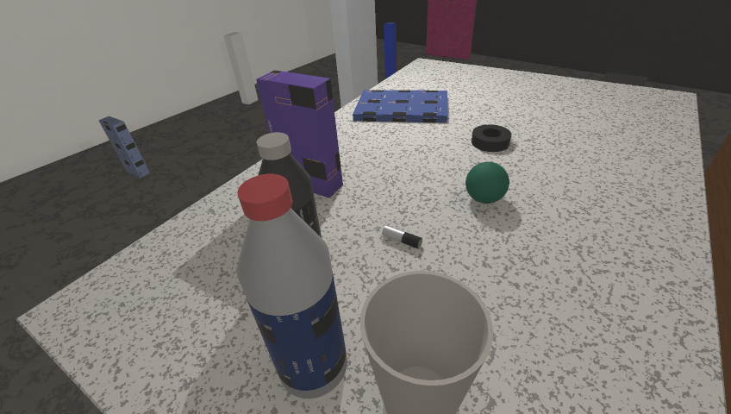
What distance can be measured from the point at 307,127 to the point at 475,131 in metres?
0.309

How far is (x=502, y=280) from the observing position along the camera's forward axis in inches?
15.95

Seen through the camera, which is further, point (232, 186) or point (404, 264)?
point (232, 186)

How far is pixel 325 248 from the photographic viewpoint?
0.838 ft

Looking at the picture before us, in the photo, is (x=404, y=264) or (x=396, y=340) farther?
(x=404, y=264)

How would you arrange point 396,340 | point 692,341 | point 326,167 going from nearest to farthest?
point 396,340, point 692,341, point 326,167

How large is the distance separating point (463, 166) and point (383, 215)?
17.4 centimetres

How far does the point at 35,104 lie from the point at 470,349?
2750 mm

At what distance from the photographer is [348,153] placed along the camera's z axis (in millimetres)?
642

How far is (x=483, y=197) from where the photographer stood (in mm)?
486

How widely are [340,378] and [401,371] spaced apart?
55 millimetres

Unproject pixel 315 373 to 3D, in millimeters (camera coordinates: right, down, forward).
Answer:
(-40, 134, 295)

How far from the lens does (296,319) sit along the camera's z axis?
0.248 m

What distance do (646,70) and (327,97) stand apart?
177.7 cm

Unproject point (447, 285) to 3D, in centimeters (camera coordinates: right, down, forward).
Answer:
(6.0, 5.7, 27.0)

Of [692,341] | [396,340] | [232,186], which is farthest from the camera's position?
[232,186]

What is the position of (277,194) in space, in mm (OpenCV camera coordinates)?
(-51, -7, 212)

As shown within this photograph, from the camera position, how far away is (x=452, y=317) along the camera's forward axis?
0.922 ft

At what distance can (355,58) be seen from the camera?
1.696 metres

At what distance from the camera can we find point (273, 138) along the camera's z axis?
34.9cm

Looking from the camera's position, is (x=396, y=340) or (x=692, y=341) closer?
(x=396, y=340)

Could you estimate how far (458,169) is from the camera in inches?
22.90

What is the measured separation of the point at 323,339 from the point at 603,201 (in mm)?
434
